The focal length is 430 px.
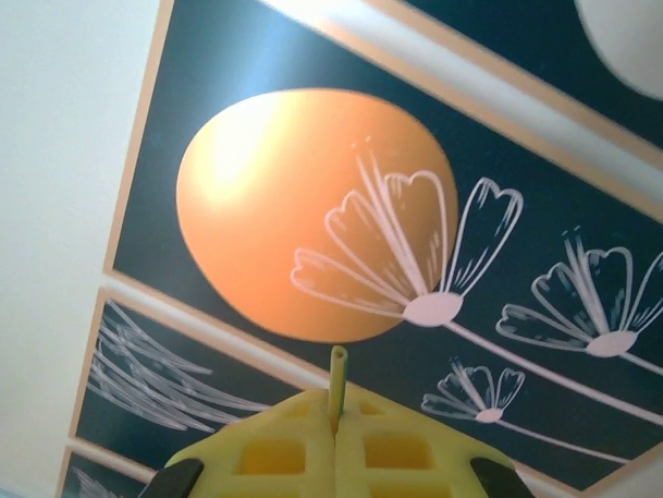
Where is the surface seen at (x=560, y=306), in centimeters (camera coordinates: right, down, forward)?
(21.2, 5.4, 40.0)

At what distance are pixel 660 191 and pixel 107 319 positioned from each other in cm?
56.1

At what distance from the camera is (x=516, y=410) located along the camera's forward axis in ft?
1.545

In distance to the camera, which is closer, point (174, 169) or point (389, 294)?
point (174, 169)

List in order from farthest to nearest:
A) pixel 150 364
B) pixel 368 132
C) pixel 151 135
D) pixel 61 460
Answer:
pixel 61 460
pixel 150 364
pixel 151 135
pixel 368 132

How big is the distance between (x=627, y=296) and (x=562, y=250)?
7.9 centimetres

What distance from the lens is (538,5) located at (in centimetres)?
28.9

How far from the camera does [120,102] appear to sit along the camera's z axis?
0.367 metres

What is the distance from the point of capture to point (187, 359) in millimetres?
511

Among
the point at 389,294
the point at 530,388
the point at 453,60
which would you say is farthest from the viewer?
the point at 530,388

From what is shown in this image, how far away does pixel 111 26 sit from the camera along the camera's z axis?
33.7 cm

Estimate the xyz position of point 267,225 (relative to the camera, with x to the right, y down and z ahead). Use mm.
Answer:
(-60, -22, 403)

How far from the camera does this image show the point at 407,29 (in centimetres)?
30.8

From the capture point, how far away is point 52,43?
0.351m

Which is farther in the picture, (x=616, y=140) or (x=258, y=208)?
(x=258, y=208)

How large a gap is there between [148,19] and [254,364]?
0.358 metres

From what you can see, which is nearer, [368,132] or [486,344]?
[368,132]

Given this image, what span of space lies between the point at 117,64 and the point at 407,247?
29.2 centimetres

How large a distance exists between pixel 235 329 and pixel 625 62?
41.8 centimetres

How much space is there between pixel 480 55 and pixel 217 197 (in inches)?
9.76

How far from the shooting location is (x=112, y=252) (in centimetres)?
44.8

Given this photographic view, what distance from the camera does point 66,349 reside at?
1.767ft

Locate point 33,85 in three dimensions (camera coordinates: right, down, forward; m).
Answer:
(-0.262, -0.143, 0.371)
